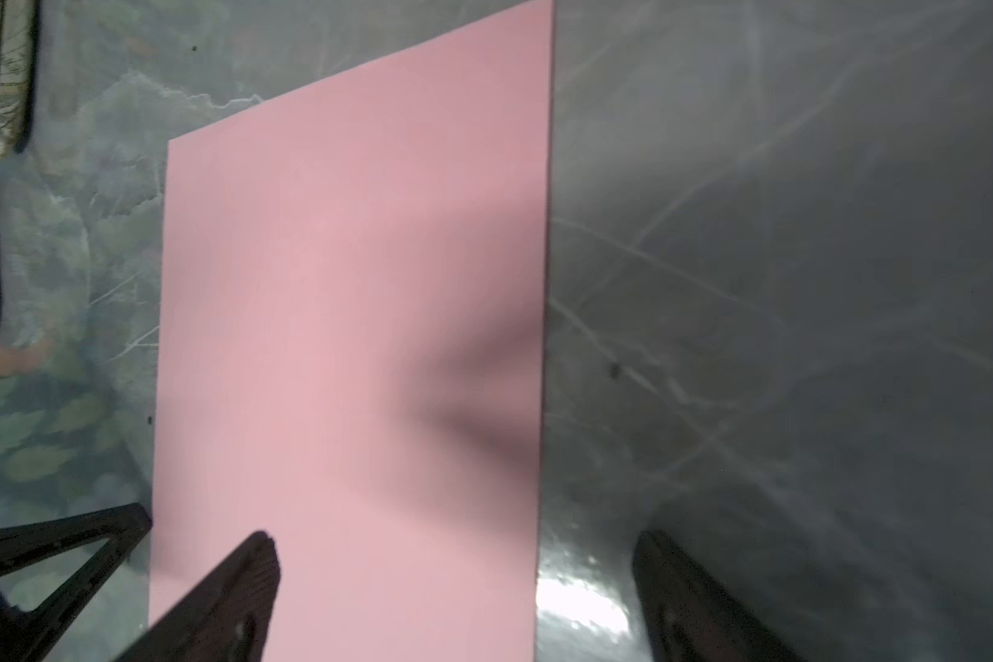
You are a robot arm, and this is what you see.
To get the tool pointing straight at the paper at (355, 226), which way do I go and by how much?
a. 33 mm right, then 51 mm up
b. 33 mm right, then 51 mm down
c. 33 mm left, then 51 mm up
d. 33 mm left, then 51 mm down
c. 33 mm left, then 51 mm up

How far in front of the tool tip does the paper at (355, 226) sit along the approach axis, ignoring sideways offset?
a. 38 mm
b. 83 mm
b. 83 mm

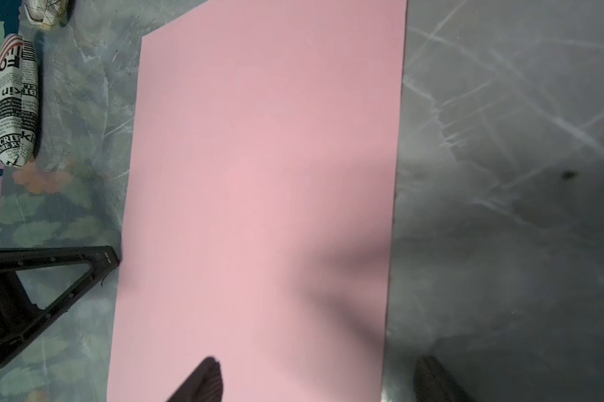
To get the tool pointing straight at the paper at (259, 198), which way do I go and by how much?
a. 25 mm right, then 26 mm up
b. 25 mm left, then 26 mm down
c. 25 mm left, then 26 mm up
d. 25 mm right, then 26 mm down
c. 25 mm left, then 26 mm up

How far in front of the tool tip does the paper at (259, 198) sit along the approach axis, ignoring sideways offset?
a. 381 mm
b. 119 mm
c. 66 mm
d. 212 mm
c. 66 mm

